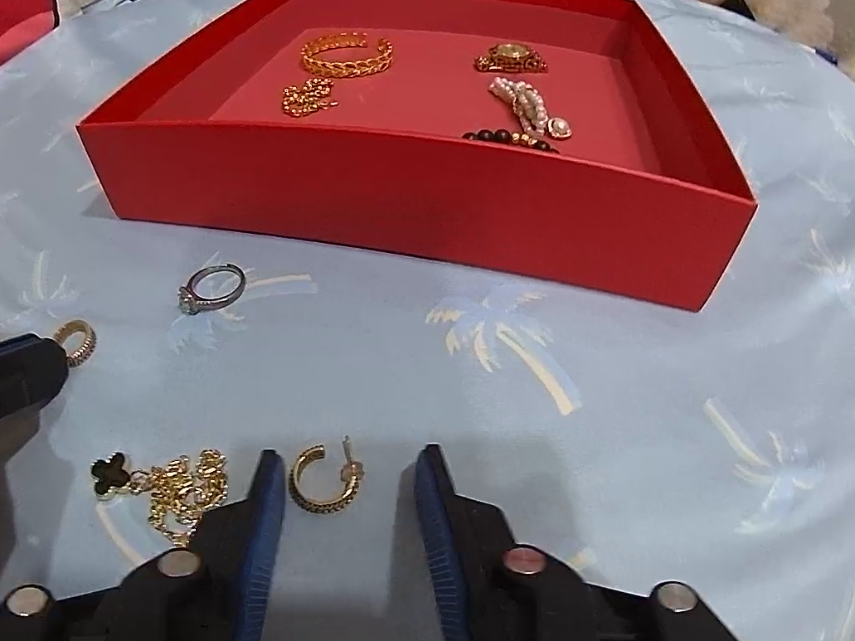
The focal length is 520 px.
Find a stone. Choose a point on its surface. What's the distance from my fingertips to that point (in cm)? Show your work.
Where the fingertips would meet: pixel (356, 481), depth ≈ 12.9 cm
Stone: pixel (209, 287), depth ≈ 17.5 cm
Ahead = object depth − fingertip depth = 17.5 − 12.9 = 4.6 cm
Right of the fingertips ≈ -5.1 cm
Down from the fingertips ≈ -5.5 cm
Straight-line distance = √(ahead² + right² + down²) = √(4.6² + (-5.1)² + (-5.5)²) = 8.8 cm
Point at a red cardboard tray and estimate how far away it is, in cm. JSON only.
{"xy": [415, 196], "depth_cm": 15.4}
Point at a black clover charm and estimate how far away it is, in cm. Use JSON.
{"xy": [111, 474], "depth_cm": 12.9}
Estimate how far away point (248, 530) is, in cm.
9.0
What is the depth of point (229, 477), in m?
0.130
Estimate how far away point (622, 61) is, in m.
0.276
